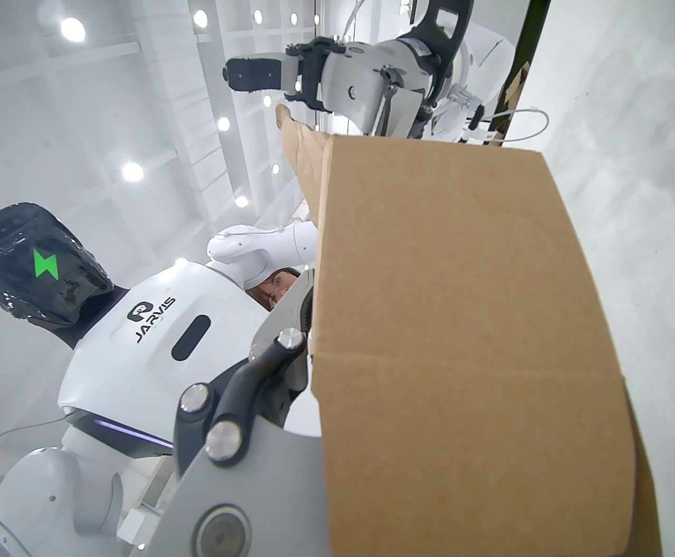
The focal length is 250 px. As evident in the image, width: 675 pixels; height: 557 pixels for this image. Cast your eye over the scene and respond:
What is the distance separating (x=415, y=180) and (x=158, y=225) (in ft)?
16.267

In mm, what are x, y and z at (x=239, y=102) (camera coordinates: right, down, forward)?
(-1752, -3061, 4515)

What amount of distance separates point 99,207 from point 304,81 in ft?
14.796

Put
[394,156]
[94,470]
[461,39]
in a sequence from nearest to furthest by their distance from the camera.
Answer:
[394,156] → [461,39] → [94,470]

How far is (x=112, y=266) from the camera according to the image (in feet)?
11.447

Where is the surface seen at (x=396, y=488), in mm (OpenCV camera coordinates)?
(11, 40, 43)

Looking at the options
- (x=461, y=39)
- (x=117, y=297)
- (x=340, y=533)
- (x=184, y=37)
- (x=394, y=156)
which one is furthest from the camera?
(x=184, y=37)

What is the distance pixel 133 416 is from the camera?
28.6 cm

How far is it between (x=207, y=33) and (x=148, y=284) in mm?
5465

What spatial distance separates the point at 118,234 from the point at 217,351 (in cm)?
441.3

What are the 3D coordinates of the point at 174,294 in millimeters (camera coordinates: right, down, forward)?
(-230, 38, 356)

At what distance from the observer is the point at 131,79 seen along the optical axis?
3.336m

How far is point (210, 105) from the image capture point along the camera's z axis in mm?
4259

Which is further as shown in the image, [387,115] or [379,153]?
[387,115]

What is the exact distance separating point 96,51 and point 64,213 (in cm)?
216.2

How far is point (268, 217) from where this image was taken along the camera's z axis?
5956mm

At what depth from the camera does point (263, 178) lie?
18.611ft

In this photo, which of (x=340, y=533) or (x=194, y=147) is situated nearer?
(x=340, y=533)

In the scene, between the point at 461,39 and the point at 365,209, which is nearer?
the point at 365,209

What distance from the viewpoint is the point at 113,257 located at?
349.1cm

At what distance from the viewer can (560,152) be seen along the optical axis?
11.74 inches

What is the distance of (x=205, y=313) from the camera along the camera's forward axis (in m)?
0.365

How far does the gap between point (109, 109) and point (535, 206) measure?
16.168ft
